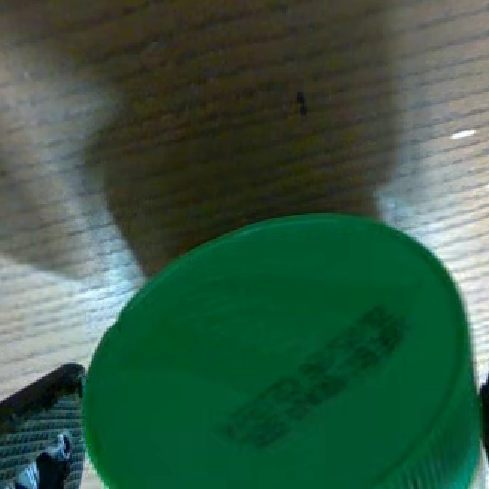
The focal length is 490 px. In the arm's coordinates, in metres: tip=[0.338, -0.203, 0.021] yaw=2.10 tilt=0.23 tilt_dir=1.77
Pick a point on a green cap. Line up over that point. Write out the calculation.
Green cap: at (278, 340)
Where the gripper would land: (251, 294)
Offset right in the image: about -0.001 m
Offset up in the image: about 0.019 m (measured parallel to the ground, though from here the point appears below the landing spot)
Image right, in the arm's axes = (cos(yaw), sin(yaw)) = (cos(2.10), sin(2.10)) = (-0.505, 0.863)
Image up, in the arm's axes = (-sin(yaw), cos(yaw)) = (-0.863, -0.505)
Move = offset right * image right + offset up * image up = -0.001 * (-0.505, 0.863) + 0.019 * (-0.863, -0.505) = (-0.016, -0.010) m
Target = tip + move = (0.338, -0.203) + (-0.016, -0.010) = (0.322, -0.213) m
Distance to move = sqrt((-0.016)^2 + (-0.010)^2) = 0.019 m
Lined up before moving (within 0.02 m)? 0.019 < 0.02, so yes
